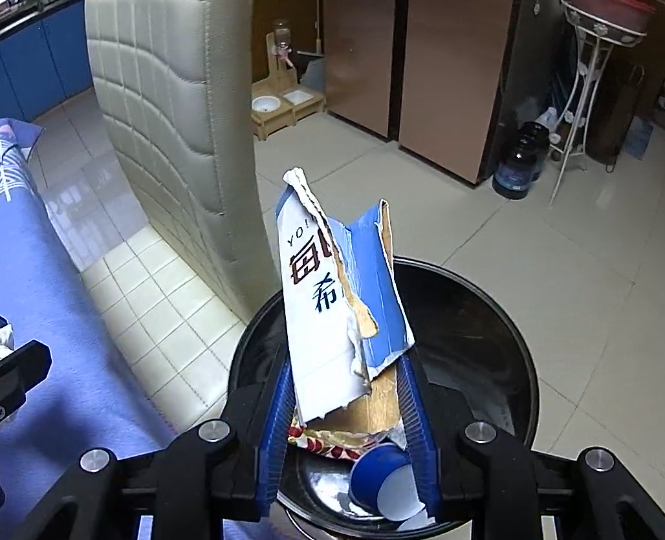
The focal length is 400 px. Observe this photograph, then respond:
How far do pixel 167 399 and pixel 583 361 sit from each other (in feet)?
3.464

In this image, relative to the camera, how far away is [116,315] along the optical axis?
1.920 feet

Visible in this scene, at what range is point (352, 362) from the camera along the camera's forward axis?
91 mm

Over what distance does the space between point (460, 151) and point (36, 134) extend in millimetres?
1311

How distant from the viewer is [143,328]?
56.9 cm

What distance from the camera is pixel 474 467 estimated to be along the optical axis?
0.068 metres

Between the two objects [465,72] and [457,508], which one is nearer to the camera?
[457,508]

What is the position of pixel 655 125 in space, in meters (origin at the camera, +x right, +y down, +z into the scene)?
(2.222, -0.995, 1.947)

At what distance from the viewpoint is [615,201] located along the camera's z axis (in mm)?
1403

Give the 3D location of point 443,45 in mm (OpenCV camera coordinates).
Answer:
(363, -742, 1136)

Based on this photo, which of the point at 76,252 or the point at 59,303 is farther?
the point at 76,252

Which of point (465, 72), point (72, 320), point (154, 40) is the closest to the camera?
point (72, 320)

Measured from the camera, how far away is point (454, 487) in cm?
6.4

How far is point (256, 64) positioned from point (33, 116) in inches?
77.71

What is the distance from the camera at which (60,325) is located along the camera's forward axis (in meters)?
0.218

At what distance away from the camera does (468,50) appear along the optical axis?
1081mm

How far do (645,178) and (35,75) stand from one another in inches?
152.86

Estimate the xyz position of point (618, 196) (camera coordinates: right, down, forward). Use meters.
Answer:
(1.267, -0.321, 1.420)

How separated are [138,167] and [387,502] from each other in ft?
1.781

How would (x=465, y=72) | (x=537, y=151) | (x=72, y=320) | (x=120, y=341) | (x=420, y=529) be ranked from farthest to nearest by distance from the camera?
(x=537, y=151), (x=465, y=72), (x=120, y=341), (x=72, y=320), (x=420, y=529)

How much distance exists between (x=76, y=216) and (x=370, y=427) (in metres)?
1.794

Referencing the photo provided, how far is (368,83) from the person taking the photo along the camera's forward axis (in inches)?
59.11

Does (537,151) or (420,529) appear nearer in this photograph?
(420,529)
